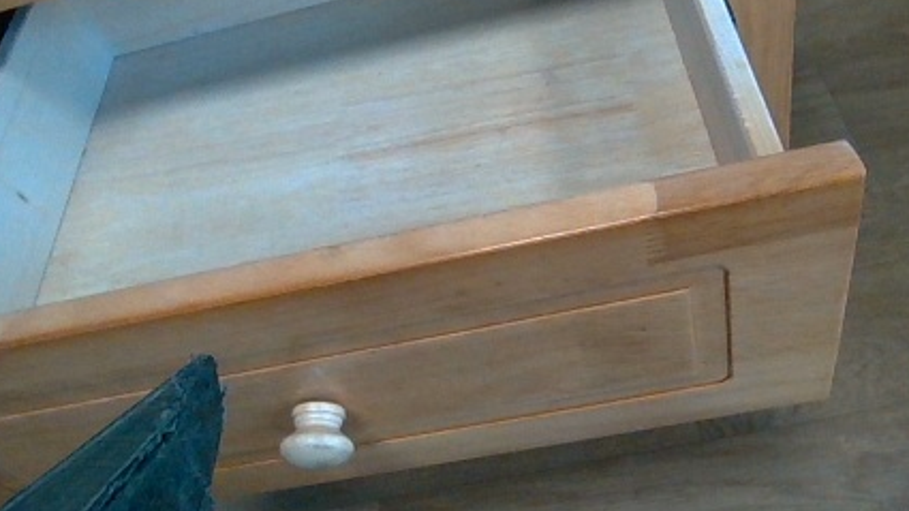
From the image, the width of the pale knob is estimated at 20 mm.
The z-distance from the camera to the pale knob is 282 mm.
